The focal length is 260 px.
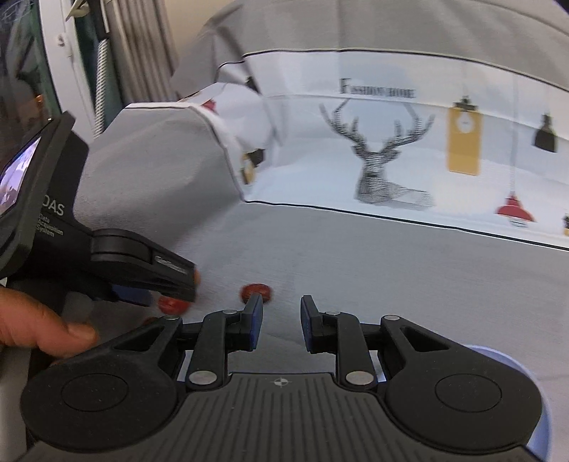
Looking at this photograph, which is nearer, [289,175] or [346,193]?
[346,193]

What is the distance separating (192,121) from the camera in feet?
1.014

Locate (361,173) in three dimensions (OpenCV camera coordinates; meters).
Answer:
(0.126, -0.108, 0.411)

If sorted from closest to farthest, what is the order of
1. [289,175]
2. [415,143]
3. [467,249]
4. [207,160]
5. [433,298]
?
[433,298] < [467,249] < [207,160] < [415,143] < [289,175]

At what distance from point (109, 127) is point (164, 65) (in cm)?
47.4

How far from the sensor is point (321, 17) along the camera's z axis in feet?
1.096

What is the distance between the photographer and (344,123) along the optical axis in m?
0.404

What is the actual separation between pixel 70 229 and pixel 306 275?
0.232 metres

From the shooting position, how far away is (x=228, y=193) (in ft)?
1.273

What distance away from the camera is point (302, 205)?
39.0 cm

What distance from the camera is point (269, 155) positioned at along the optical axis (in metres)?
0.450

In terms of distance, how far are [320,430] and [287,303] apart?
0.741 feet

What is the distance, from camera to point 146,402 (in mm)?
45

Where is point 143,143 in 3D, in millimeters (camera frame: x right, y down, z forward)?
(-164, -113, 264)

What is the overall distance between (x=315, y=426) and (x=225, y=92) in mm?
457

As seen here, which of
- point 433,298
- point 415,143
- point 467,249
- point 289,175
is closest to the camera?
point 433,298

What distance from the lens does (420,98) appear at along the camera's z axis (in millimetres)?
341

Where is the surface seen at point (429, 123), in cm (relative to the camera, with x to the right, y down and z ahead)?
(23.6, -18.9, 35.2)

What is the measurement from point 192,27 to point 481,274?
35.90 inches

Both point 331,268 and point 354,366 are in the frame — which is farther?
point 331,268

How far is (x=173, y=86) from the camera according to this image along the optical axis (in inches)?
20.73

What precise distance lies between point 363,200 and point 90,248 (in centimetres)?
34.8
